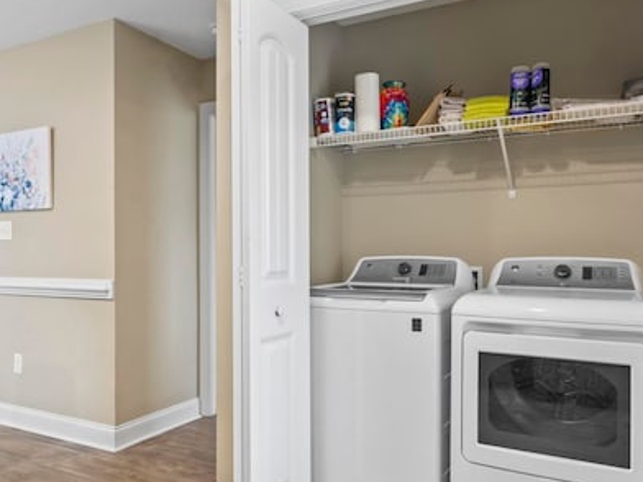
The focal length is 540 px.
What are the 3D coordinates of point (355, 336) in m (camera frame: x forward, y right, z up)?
(2.11, 0.14, -0.38)

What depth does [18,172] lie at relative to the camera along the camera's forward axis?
11.6 ft

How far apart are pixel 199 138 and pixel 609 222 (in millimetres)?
2623

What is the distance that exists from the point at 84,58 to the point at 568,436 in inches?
128

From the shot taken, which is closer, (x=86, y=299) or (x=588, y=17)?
(x=588, y=17)

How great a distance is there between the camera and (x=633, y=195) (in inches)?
85.9

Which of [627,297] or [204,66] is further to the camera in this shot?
[204,66]

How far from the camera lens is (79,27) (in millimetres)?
3344

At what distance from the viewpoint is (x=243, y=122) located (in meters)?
1.84

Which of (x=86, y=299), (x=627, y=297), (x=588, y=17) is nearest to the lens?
(x=627, y=297)

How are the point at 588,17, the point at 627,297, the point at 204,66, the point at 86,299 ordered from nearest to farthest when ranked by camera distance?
the point at 627,297, the point at 588,17, the point at 86,299, the point at 204,66

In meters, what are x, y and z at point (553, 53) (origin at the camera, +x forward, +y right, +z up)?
(2.40, 1.05, 0.85)

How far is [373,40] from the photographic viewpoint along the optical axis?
2833mm

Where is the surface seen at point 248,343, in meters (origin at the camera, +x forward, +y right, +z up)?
(1.82, -0.24, -0.35)

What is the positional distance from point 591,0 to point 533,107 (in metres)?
0.73

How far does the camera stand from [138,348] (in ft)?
10.8

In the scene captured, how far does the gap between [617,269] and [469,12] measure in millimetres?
1409

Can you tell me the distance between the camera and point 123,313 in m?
3.18

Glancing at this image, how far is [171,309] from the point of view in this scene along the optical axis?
11.6ft

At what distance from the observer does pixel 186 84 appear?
12.2 feet

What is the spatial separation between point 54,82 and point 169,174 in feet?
2.82

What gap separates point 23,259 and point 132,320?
2.91 ft

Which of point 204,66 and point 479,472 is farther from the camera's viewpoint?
point 204,66
